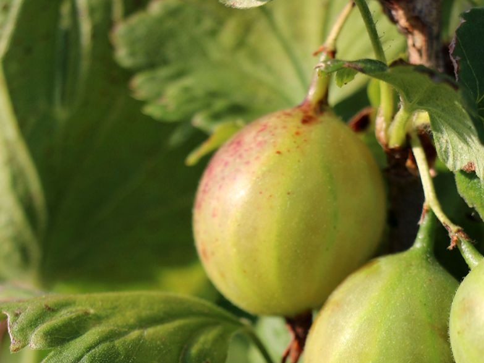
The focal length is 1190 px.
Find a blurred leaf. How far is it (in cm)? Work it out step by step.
Position in the image: (235, 53)
Endpoints: (124, 65), (395, 30)
Apparent size = √((395 - 124)² + (65 - 30)²) = 273 px
Real size ≈ 3.4 cm
Distance = focal length × real size / apparent size = 1190 × 3.4 / 273 = 14.8 cm
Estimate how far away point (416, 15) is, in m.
0.123
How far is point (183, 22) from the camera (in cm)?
15.0
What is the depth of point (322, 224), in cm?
11.3
